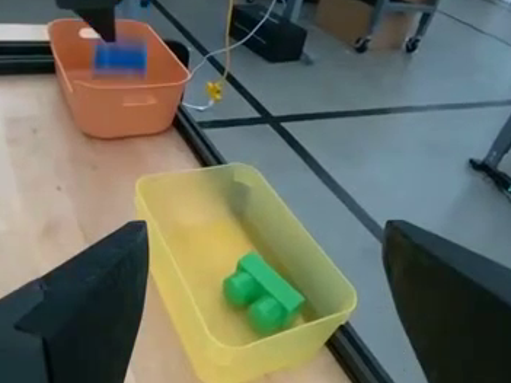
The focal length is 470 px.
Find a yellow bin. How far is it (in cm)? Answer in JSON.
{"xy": [189, 214], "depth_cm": 46.7}
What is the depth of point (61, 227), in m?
0.439
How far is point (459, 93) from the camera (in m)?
3.209
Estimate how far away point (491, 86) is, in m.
3.425
